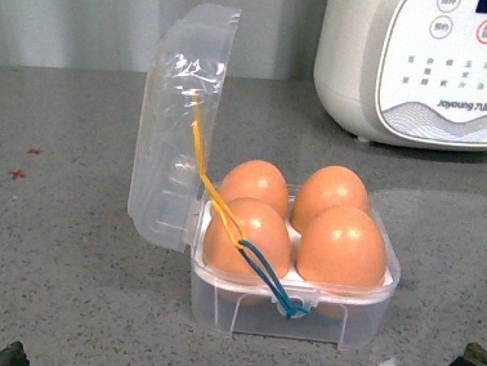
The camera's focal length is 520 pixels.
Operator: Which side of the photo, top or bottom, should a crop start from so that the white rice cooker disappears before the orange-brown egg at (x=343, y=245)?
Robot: top
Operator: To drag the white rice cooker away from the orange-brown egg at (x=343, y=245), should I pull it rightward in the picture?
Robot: yes
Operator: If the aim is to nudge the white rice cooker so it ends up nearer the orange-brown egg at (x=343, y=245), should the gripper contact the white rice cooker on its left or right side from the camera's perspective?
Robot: right
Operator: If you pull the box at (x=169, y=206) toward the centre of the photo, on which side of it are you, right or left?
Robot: right
